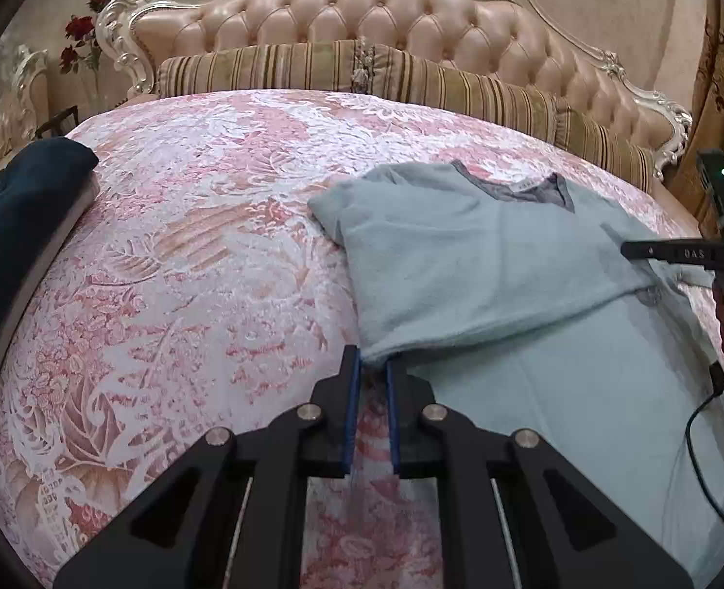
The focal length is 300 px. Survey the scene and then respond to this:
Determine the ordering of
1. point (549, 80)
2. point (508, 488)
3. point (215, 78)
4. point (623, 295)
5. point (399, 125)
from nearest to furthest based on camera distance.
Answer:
point (508, 488)
point (623, 295)
point (399, 125)
point (215, 78)
point (549, 80)

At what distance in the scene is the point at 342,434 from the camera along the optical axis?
0.073 meters

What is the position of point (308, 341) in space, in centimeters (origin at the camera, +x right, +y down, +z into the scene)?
(-2.5, 2.1, 13.5)

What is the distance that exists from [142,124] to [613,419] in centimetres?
57.2

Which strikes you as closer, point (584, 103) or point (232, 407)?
point (232, 407)

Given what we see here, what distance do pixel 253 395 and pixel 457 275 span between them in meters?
0.111

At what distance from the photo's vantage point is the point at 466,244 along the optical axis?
16.1 centimetres

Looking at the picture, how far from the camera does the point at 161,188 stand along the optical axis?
0.634 ft

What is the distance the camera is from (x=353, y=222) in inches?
6.46

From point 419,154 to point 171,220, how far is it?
230mm

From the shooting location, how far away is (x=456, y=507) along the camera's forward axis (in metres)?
0.046

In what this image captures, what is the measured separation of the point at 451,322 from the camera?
128 millimetres

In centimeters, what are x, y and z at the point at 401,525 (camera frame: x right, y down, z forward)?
(1.4, 8.9, 8.9)

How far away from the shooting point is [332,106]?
33.3 cm

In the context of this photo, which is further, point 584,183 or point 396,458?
point 584,183

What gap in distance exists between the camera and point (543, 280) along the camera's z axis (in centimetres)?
15.9

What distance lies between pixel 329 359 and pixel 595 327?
0.562 ft
